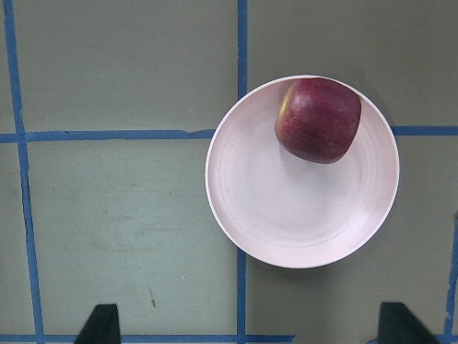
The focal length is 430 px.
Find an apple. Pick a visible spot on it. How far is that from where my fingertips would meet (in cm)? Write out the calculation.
Where the fingertips would meet: at (247, 315), depth ≈ 15.9 cm
Apple: at (318, 117), depth ≈ 37.7 cm
Ahead = object depth - fingertip depth = 37.7 - 15.9 = 21.8 cm
Right of the fingertips ≈ 7.7 cm
Down from the fingertips ≈ -12.0 cm
Straight-line distance = sqrt(ahead^2 + right^2 + down^2) = sqrt(21.8^2 + 7.7^2 + (-12.0)^2) = 26.0 cm
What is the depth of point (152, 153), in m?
0.47
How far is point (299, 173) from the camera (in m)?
0.47
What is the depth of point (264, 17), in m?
0.44
